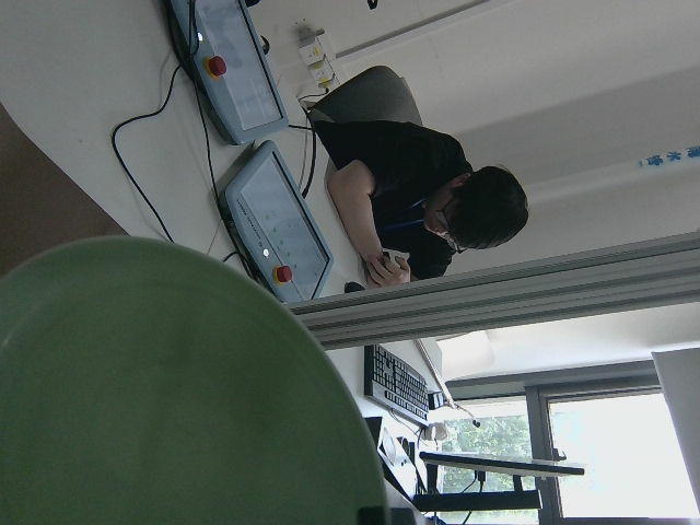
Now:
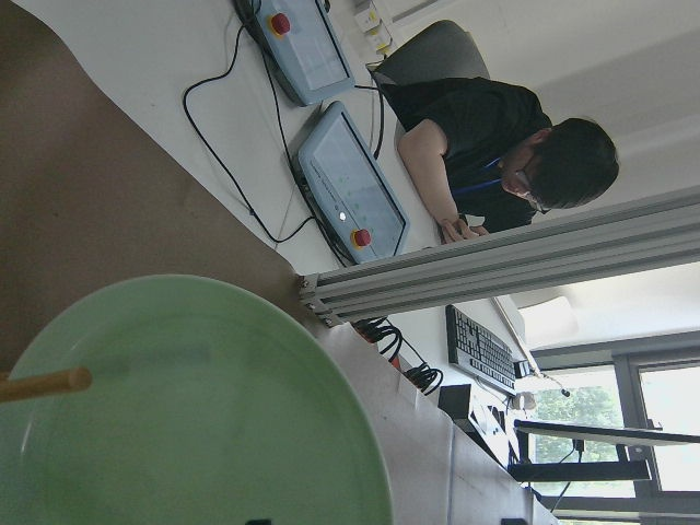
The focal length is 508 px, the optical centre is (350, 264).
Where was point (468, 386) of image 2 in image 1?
[379, 419]
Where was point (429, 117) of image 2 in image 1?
[359, 158]
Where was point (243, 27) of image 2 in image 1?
[180, 67]
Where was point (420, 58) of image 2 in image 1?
[356, 100]
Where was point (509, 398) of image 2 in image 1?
[421, 429]
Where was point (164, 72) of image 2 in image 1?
[94, 108]
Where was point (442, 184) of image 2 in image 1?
[368, 222]
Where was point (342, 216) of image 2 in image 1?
[266, 252]
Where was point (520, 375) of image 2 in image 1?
[433, 406]
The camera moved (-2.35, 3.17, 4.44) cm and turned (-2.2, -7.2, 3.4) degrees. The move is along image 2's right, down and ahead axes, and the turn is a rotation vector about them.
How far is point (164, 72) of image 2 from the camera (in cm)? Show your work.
Same point in image 1: (94, 108)
Lens distortion: small
Without the rotation = (94, 108) rotated by (2.2, 7.2, -3.4) degrees = (158, 108)
Parallax in y = 108 - 72 = 36 px
Pixels from centre = 108 - 264 = -156 px
Depth = (focal length · move down - pixels from centre · move ahead) / parallax = (508 · 3.17 - (-156) · 4.44) / 36 = (1610.36 - (-692.64)) / 36 = 2303 / 36 = 64.0 cm
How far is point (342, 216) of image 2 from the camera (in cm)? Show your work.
Same point in image 1: (266, 252)
Lens distortion: small
Without the rotation = (266, 252) rotated by (2.2, 7.2, -3.4) degrees = (329, 236)
Parallax in y = 236 - 216 = 20 px
Pixels from centre = 236 - 264 = -28 px
Depth = (focal length · move down - pixels from centre · move ahead) / parallax = (508 · 3.17 - (-28) · 4.44) / 20 = (1610.36 - (-124.32)) / 20 = 1734.68 / 20 = 86.7 cm
